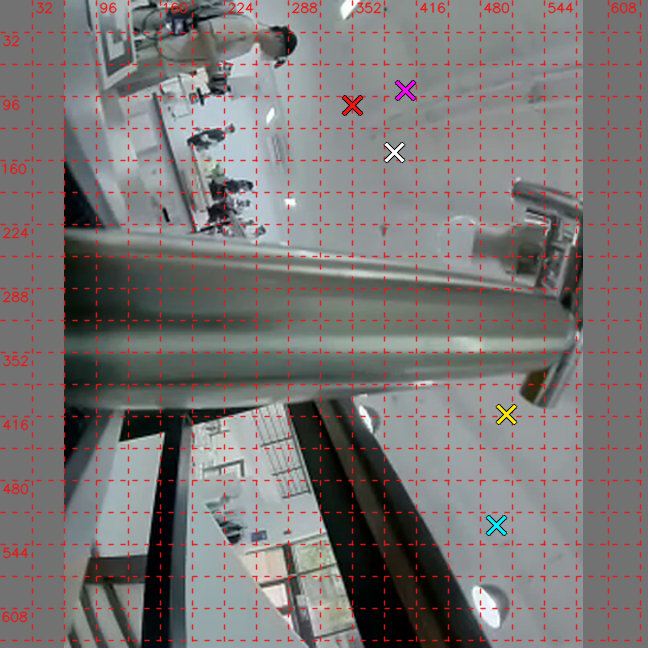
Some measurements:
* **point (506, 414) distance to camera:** 11 feet.
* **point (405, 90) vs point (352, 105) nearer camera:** Point (405, 90).
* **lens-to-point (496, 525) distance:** 11 feet.
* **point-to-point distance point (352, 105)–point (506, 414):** 16 feet.
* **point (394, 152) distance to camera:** 12 feet.
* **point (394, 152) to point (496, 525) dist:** 17 feet.
